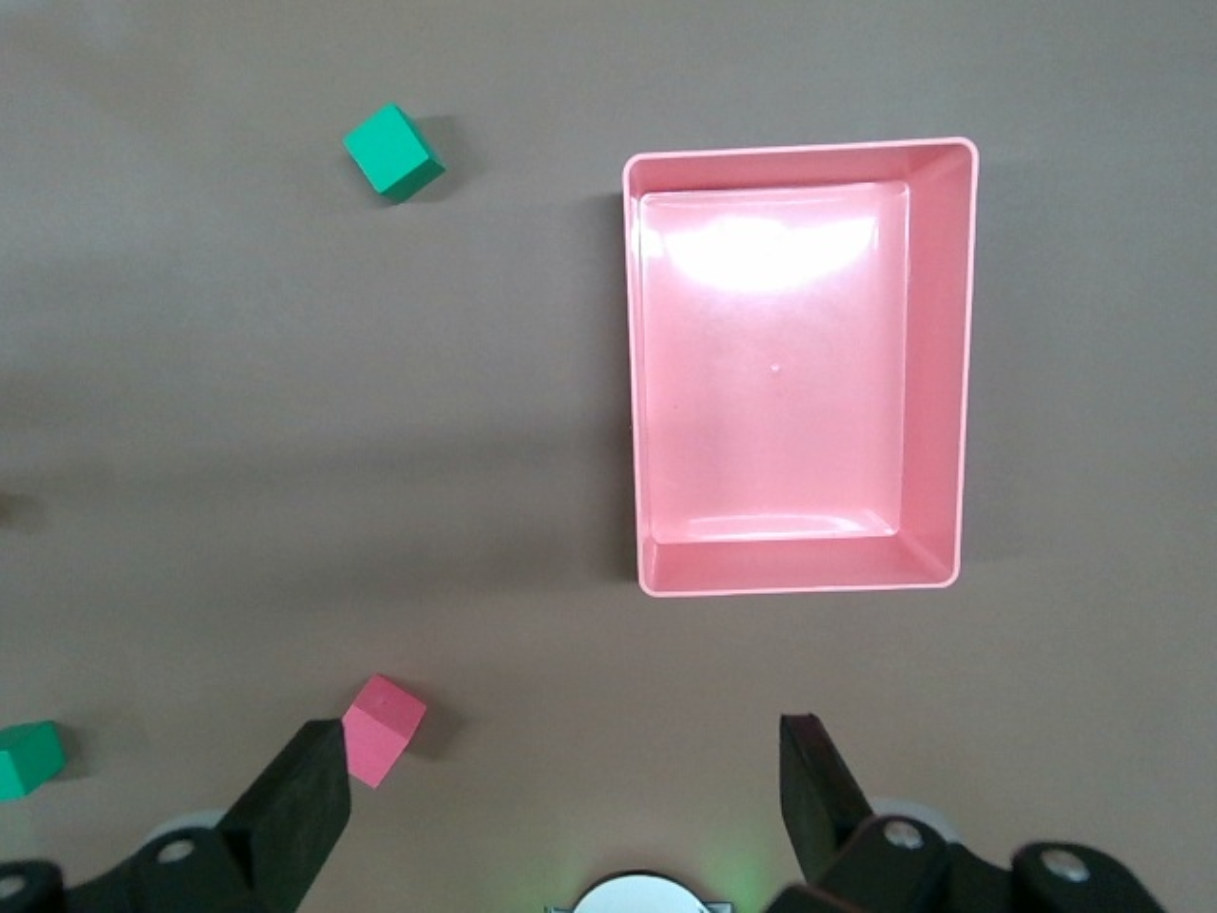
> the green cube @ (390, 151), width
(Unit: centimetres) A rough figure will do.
It measures about 5 centimetres.
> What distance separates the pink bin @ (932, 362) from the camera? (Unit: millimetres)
566 millimetres, roughly.
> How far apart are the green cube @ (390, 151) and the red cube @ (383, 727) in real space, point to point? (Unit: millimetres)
Somewhere around 477 millimetres.
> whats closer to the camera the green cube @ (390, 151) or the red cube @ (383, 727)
The green cube is nearer the lens.
